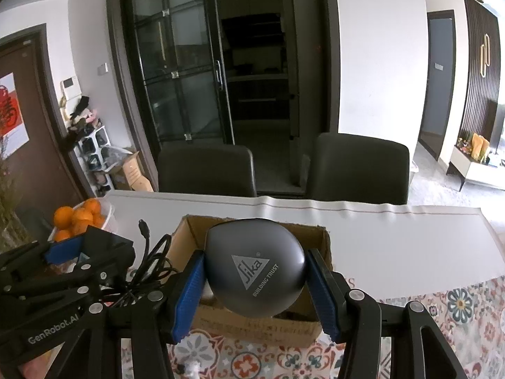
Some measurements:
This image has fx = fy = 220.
Find the depth of the rounded grey gadget at (254,259).
1: 0.101 meters 2: 0.203 meters
1
What's the grasp width for the rounded grey gadget at (254,259)?
1: 0.124 meters 2: 0.052 meters 3: 0.034 meters 4: 0.080 meters
2
Please tell me the depth of the cardboard box at (300,330) as seen from the camera.
1: 0.213 meters 2: 0.299 meters
1
